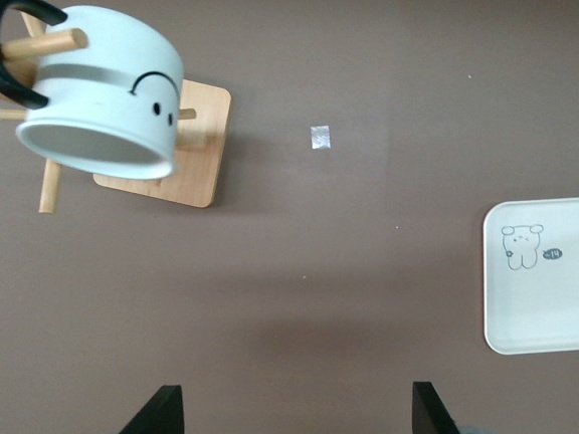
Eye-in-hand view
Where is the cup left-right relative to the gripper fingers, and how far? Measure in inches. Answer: It comes to 4.6 inches to the left.
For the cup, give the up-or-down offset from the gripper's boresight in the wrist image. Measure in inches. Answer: Shift 5.5 inches up to line up.
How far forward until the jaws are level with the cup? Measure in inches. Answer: About 2.8 inches along the axis.
